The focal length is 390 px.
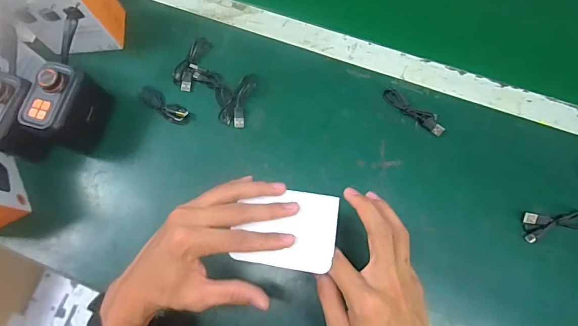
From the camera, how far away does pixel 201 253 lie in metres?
0.329

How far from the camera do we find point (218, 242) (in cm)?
33.1

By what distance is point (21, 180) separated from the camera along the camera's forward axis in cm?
50.3

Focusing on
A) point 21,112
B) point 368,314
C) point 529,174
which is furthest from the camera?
point 529,174

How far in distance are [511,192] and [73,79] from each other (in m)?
0.541

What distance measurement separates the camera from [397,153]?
501 mm

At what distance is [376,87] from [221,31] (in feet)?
0.780

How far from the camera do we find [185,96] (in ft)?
1.744

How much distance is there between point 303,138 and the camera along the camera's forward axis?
0.512 metres

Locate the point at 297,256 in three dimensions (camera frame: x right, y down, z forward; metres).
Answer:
(0.007, 0.084, 0.348)

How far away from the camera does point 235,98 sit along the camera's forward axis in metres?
0.518

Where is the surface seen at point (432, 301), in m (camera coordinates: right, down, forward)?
(0.168, 0.163, 0.459)

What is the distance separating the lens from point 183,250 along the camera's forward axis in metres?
0.326

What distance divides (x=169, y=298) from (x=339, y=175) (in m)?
0.253

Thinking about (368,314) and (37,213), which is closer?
(368,314)

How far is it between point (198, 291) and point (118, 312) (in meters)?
0.082

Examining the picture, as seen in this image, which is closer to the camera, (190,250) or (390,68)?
(190,250)

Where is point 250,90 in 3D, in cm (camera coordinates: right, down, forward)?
(-5.1, -9.7, 52.2)

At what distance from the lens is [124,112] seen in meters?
0.519

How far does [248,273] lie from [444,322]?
0.233 m

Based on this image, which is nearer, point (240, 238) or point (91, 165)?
point (240, 238)

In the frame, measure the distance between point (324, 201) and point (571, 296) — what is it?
324 mm

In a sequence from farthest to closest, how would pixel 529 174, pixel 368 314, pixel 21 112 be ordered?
pixel 529 174 → pixel 21 112 → pixel 368 314
